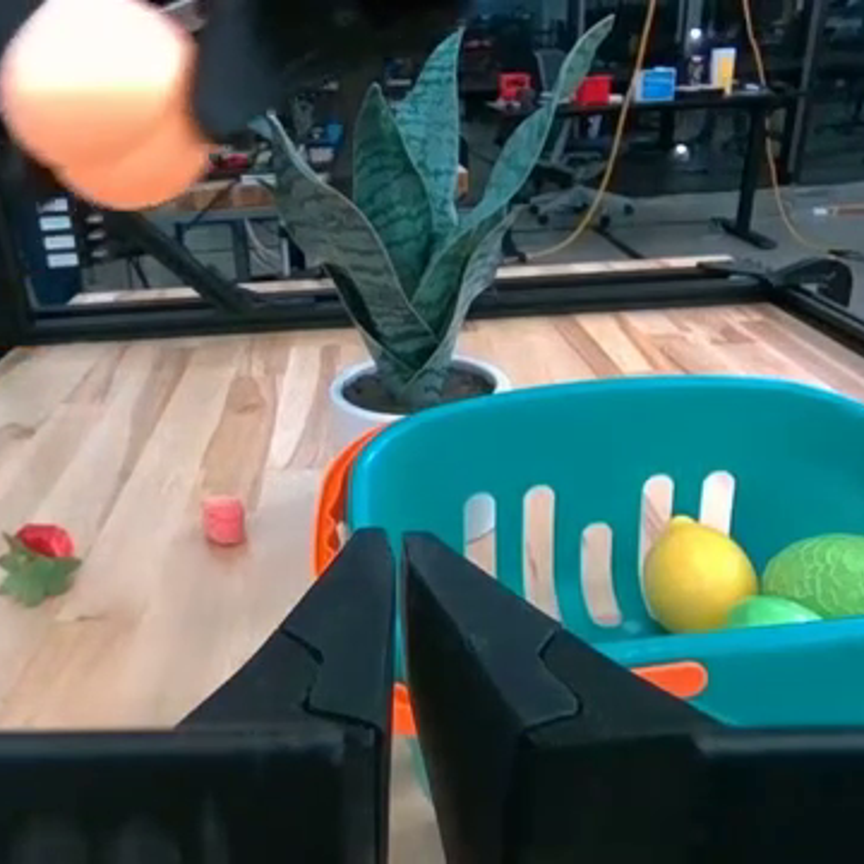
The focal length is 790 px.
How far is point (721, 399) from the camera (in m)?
0.301
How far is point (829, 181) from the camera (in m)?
3.618
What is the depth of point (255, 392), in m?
0.617
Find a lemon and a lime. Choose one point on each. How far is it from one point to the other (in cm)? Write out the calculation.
Lemon: pixel (697, 577), depth ≈ 28.7 cm
Lime: pixel (850, 577), depth ≈ 26.8 cm
Difference across the image ≈ 4.5 cm
Depth difference = 28.7 − 26.8 = 1.9 cm
Straight-line distance = √(difference across the image² + depth difference²) = √(4.5² + 1.9²) = 4.9 cm
